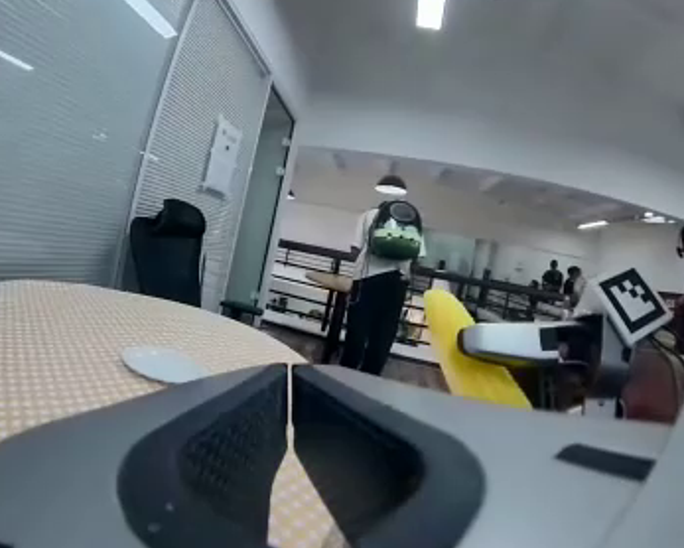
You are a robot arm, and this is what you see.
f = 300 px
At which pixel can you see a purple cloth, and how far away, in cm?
I can't answer that: there isn't a purple cloth in the photo.

